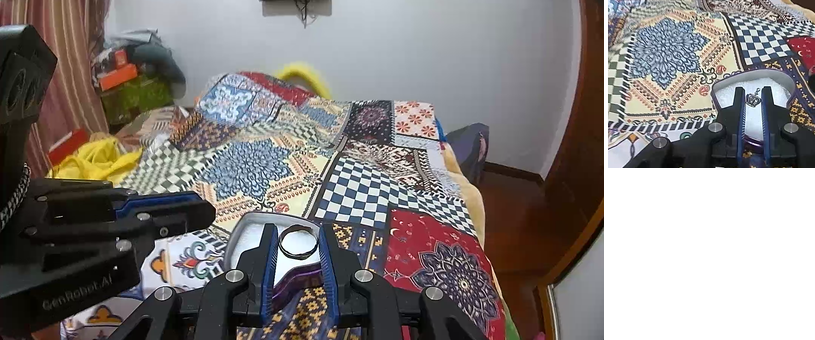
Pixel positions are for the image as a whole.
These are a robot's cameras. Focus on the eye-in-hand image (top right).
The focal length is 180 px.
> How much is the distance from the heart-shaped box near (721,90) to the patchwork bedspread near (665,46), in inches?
~4.8 inches
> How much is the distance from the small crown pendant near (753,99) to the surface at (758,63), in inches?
~3.4 inches
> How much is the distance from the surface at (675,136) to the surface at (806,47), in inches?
~10.0 inches
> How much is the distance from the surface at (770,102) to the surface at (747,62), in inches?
~7.0 inches
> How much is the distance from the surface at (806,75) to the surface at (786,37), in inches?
~3.8 inches
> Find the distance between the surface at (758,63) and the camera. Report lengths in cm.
The surface at (758,63) sits about 26.8 centimeters away.
